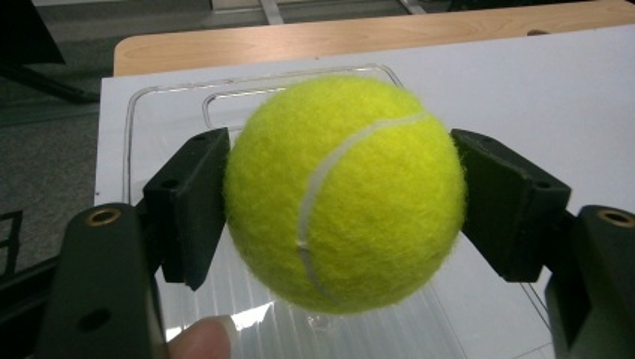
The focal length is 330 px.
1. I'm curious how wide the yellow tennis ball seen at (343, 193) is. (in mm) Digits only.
68
